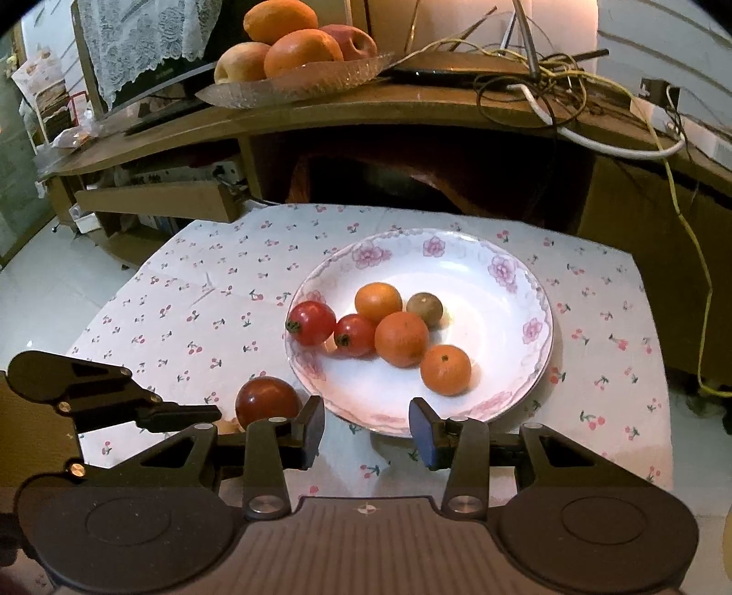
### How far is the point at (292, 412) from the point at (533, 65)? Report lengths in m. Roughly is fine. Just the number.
0.48

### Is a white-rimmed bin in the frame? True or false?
False

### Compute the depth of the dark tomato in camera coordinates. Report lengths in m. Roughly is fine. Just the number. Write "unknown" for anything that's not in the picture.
0.19

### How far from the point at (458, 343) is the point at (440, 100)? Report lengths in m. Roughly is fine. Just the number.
0.22

